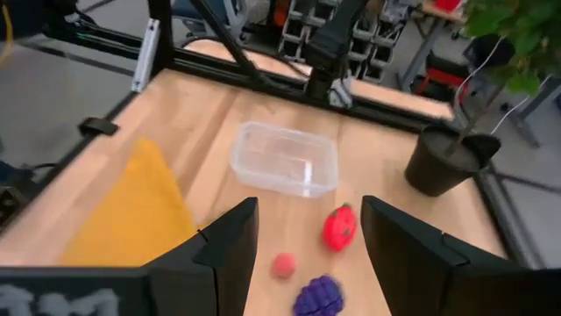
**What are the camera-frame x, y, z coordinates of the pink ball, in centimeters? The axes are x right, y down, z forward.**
(0.3, 14.1, 36.9)

